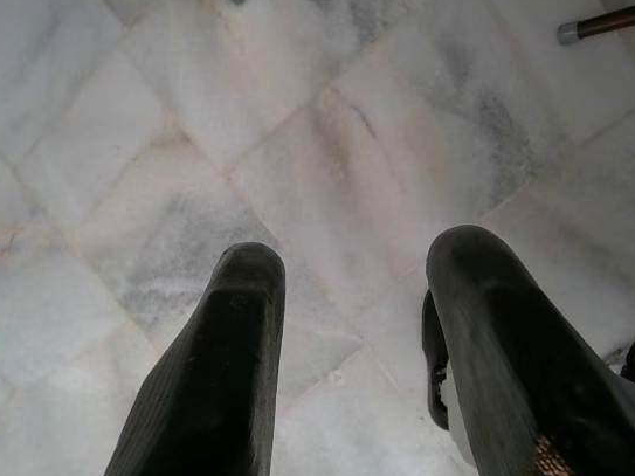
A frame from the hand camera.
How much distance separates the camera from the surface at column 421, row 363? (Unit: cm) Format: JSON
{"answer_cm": 65.8}

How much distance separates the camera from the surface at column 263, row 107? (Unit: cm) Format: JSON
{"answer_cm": 68.8}

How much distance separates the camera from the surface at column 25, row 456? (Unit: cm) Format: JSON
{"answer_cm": 74.9}

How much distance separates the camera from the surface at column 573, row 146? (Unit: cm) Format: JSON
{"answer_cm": 63.5}

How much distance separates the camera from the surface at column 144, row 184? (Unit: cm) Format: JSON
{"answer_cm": 71.5}

